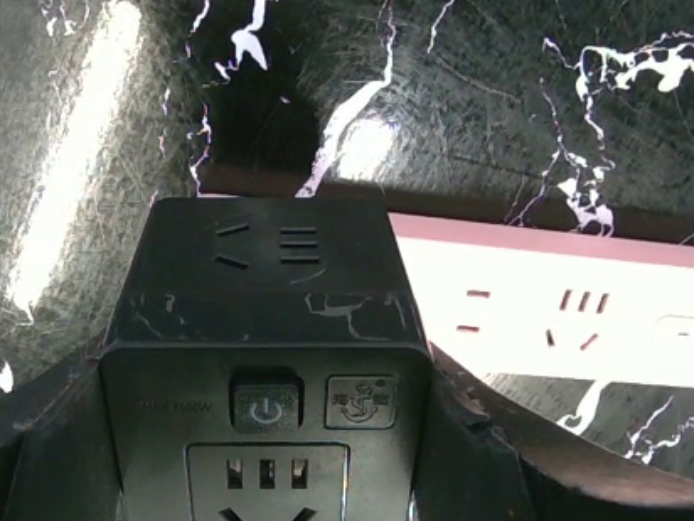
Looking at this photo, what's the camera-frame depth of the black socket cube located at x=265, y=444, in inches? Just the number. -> 5
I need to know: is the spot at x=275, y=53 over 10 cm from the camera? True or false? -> true
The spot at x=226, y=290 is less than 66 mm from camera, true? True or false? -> false
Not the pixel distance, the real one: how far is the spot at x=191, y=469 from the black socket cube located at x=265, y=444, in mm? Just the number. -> 15
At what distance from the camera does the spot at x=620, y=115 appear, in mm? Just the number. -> 219
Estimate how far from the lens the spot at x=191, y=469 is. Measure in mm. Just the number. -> 121
